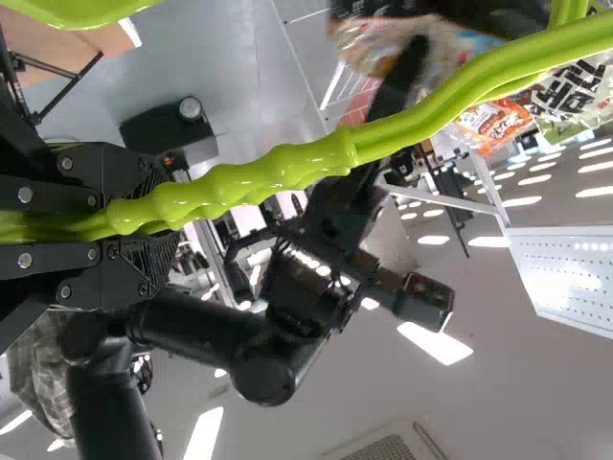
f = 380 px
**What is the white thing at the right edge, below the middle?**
A white panel with small holes

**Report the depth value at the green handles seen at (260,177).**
About 12.4 cm from the camera.

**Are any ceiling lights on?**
Yes, several ceiling lights are on.

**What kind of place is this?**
An indoor lab or workshop

